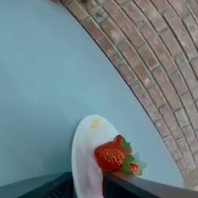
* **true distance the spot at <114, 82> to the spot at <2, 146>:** 37 cm.
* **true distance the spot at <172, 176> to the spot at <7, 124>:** 63 cm.
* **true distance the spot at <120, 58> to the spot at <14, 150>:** 52 cm.
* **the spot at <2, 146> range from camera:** 7 cm.
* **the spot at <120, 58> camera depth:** 53 cm.
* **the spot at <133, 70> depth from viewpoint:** 54 cm.
